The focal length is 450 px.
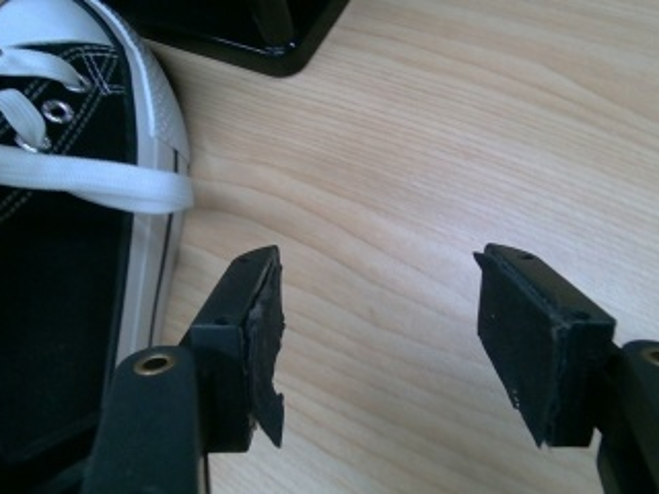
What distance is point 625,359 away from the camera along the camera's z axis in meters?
0.07

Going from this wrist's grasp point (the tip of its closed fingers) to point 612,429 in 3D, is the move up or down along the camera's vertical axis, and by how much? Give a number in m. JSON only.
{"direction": "down", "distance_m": 0.021}

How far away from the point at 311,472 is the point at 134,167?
0.363 ft

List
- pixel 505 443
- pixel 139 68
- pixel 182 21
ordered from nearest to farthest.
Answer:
pixel 505 443 → pixel 139 68 → pixel 182 21

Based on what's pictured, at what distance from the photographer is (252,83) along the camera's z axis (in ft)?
0.71

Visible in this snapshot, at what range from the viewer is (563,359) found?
0.222 feet

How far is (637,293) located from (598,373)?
3.95 inches

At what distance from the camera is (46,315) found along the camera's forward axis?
0.13m

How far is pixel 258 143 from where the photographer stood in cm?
20.2

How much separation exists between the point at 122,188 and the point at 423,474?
12.7 centimetres

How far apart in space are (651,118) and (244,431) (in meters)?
0.19

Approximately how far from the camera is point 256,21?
197 millimetres

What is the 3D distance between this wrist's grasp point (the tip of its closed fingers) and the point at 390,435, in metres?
0.06

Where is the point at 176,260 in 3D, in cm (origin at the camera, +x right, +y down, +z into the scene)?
(-6.2, 0.5, 18.4)

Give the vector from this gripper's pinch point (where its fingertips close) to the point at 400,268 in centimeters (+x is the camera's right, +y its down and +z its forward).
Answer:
(1.4, 0.2, 5.4)

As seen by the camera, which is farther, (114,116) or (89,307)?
(114,116)

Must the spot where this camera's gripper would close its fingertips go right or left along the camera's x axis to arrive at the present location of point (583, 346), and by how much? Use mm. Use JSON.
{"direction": "right", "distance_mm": 26}

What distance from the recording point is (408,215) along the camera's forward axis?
0.17 meters

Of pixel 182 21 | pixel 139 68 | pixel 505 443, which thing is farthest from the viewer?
pixel 182 21

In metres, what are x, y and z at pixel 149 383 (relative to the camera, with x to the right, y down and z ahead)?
(-0.025, 0.019, 0.063)

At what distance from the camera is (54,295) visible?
0.13 meters

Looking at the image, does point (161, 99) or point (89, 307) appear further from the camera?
point (161, 99)

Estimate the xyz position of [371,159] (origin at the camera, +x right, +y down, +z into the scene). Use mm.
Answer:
(18, -37, 187)

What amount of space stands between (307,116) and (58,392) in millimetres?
142

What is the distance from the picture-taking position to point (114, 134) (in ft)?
0.56

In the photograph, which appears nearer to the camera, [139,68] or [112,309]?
[112,309]

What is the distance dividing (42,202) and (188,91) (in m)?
0.10
